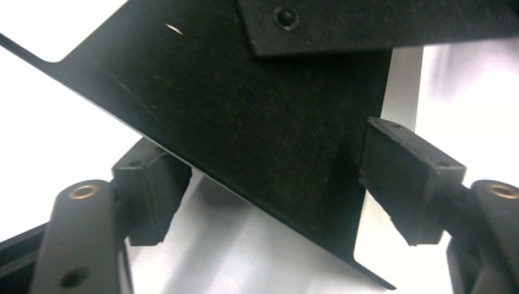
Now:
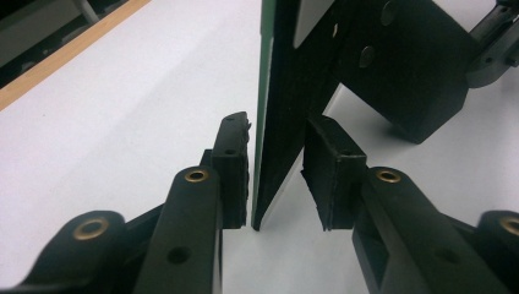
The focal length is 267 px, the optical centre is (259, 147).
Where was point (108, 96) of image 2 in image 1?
out of view
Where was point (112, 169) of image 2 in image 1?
out of view
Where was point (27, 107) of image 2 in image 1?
out of view
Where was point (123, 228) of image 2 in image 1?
on the gripper
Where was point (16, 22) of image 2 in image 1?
out of view
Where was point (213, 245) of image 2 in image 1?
on the gripper
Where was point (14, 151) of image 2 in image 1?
out of view
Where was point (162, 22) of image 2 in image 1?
out of view
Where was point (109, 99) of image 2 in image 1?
out of view
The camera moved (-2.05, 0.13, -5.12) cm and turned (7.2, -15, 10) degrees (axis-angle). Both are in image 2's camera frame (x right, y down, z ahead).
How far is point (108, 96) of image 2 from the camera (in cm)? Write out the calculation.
Match in image 1: out of view, so can't triangulate
Estimated depth ≈ 26.2 cm
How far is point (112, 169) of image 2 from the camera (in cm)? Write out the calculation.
Match in image 1: out of view, so can't triangulate
Estimated depth ≈ 20.3 cm
